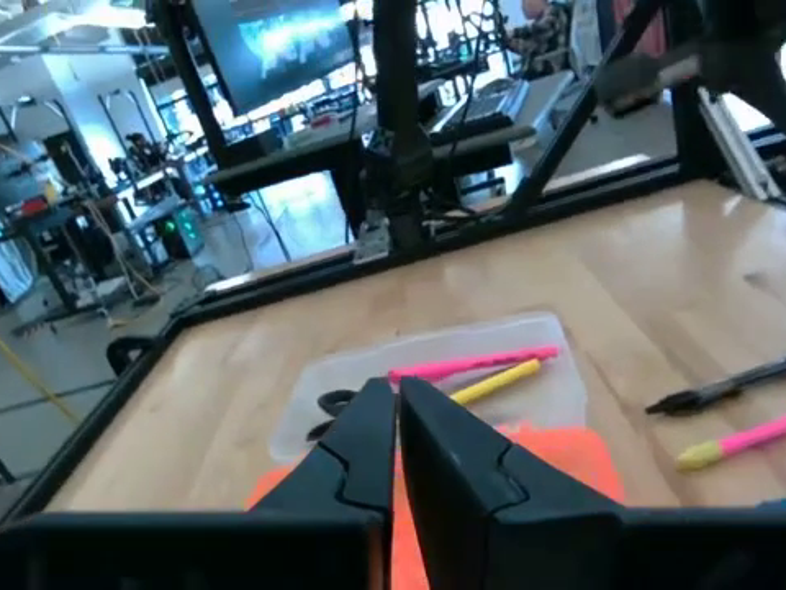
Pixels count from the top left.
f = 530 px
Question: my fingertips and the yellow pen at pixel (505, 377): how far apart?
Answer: Distance is 0.331m.

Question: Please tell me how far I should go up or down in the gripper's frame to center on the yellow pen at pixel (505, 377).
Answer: Move 0.143m down.

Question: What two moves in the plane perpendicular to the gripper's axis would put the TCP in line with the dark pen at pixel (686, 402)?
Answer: Move the gripper 0.211m right and 0.120m down.

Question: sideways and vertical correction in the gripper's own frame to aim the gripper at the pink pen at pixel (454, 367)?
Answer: Shift 0.085m right and 0.150m down.

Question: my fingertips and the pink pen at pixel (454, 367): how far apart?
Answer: Distance is 0.350m.

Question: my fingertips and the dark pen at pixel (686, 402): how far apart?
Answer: Distance is 0.313m.

